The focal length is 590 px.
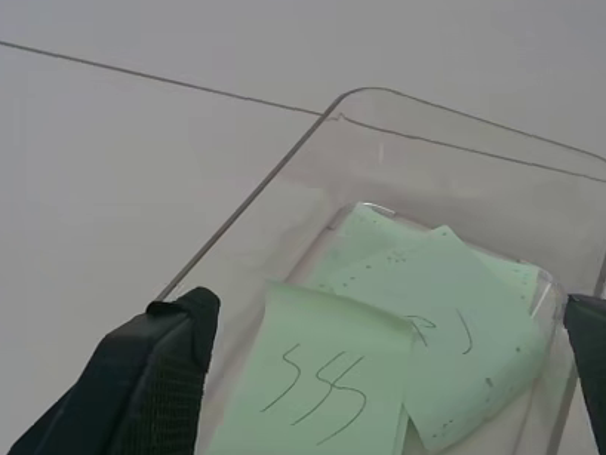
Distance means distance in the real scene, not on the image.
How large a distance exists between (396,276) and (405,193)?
0.06m

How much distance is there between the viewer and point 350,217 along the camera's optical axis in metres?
0.25

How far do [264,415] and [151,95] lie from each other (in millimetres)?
199

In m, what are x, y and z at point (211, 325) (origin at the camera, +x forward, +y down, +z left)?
(0.101, 0.017, 0.016)

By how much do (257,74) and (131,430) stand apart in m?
0.29

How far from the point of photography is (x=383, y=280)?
0.21 metres

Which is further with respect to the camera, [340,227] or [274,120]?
[274,120]

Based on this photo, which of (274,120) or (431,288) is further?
(274,120)

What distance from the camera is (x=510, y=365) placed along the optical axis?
18.8 centimetres

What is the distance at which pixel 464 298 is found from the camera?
20.3 cm

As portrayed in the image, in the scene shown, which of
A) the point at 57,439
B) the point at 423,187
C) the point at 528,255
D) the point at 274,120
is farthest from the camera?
the point at 274,120

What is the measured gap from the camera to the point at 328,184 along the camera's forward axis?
0.27m

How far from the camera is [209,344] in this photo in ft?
0.33

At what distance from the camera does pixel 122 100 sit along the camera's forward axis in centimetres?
31.7

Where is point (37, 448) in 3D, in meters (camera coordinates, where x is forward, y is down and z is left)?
(0.062, 0.023, 0.028)

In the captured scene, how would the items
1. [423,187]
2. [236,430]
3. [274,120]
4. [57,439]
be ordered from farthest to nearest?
[274,120] > [423,187] > [236,430] > [57,439]

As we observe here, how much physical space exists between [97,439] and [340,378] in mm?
132

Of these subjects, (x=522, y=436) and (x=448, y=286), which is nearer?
(x=522, y=436)

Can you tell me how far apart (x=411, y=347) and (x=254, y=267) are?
2.89 inches

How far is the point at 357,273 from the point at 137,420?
0.16 m

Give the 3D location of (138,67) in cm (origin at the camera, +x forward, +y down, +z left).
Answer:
(33.9, -8.9, 9.1)

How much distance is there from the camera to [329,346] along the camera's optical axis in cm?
19.6

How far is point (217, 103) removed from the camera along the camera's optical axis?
0.31 meters
